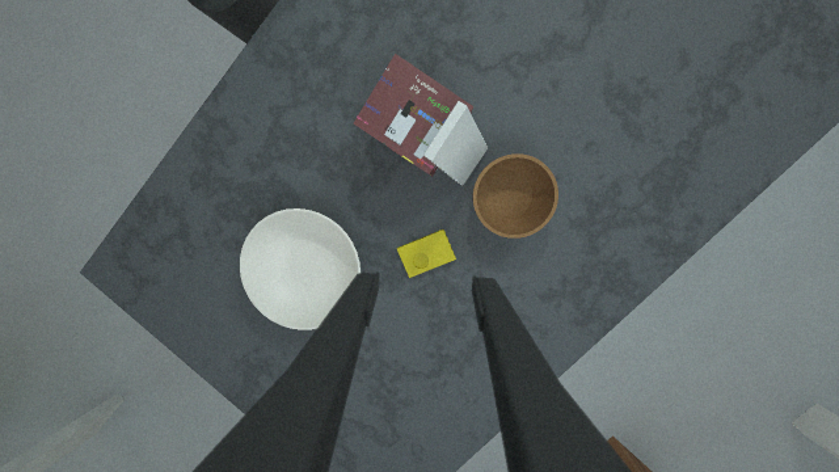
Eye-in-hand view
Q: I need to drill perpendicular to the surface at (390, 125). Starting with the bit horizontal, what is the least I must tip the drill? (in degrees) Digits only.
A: 90
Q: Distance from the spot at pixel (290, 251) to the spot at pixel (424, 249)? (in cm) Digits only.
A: 20
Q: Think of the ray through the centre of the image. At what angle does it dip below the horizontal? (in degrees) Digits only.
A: 81
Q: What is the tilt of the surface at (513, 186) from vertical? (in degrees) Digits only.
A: 90
